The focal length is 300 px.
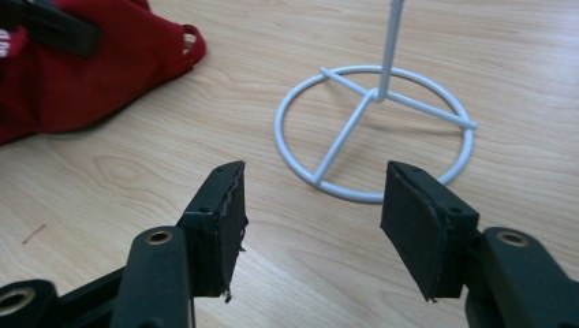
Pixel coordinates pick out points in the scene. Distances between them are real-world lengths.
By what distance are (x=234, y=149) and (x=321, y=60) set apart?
124 mm

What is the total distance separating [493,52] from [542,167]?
12.8 centimetres

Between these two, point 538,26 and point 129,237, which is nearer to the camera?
point 129,237

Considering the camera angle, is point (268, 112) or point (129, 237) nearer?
point (129, 237)

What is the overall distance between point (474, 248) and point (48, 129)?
290 millimetres

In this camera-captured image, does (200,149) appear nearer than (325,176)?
No

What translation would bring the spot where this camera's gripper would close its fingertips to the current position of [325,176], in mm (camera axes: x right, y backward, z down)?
(14, -74, -1)

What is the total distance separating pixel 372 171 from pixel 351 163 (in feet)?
0.046

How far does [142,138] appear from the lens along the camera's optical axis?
22.7 centimetres

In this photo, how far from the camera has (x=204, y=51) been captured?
29.5cm

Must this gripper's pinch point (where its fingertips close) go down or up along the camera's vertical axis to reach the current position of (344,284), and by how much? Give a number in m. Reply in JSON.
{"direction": "down", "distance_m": 0.051}

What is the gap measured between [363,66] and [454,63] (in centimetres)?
7.6

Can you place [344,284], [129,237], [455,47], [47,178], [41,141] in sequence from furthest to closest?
[455,47] > [41,141] > [47,178] > [129,237] > [344,284]

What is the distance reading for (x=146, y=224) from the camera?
17.8cm

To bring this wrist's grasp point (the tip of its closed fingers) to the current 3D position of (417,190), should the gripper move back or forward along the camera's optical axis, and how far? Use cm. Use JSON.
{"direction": "back", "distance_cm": 2.8}

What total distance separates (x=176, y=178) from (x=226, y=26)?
0.213 metres

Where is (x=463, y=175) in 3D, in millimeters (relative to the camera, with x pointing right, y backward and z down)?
(106, -178, 6)

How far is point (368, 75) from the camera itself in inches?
9.80

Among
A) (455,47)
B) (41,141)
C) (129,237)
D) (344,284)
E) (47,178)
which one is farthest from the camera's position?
(455,47)

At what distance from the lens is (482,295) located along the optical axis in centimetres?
6.6

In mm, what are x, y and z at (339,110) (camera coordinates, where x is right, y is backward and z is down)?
(39, -225, -42)

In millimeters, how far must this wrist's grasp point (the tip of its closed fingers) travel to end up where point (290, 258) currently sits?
60

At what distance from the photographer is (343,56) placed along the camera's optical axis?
271mm

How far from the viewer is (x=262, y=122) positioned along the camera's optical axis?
22.5 cm

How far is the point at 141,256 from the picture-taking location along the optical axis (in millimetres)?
61

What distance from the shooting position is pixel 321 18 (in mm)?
323

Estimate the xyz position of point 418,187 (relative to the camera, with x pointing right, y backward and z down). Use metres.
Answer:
(0.037, -0.084, 0.007)
